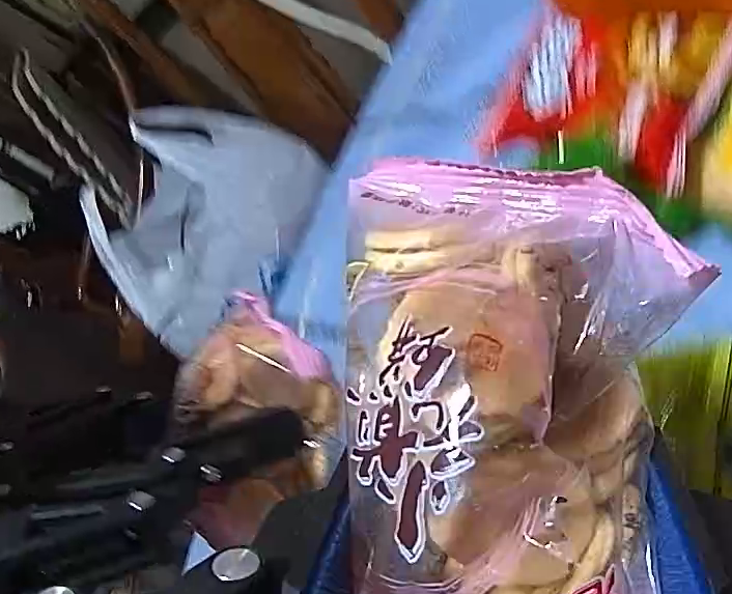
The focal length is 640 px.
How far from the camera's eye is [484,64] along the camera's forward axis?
400mm

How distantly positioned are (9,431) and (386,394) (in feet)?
0.684

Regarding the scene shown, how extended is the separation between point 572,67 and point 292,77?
0.531 meters

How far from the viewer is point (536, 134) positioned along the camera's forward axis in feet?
0.878

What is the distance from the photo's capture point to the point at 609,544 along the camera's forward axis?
8.8cm

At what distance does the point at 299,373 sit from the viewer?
24.7cm

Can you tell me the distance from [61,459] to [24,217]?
2.534 metres

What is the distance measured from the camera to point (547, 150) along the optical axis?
0.260 m

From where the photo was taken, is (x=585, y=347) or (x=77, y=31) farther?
(x=77, y=31)

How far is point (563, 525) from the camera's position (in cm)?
8.7

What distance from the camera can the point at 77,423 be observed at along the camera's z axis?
0.242 m

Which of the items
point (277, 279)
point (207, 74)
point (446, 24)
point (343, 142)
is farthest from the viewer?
point (207, 74)

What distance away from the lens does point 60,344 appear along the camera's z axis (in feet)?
3.714

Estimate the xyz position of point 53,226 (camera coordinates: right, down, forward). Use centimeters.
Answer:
(-128.0, -26.5, 235.1)

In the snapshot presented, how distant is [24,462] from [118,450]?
0.040 meters

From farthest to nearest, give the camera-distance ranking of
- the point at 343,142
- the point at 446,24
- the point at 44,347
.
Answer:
the point at 44,347
the point at 343,142
the point at 446,24

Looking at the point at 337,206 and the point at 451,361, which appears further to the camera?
the point at 337,206

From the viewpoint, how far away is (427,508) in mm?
90

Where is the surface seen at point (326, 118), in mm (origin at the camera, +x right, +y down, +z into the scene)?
(-55, -220, 777)

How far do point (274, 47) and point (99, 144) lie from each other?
63.9cm

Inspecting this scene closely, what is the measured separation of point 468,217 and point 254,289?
0.644 m

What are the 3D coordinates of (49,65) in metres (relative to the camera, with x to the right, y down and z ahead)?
(-0.830, -0.556, 1.400)
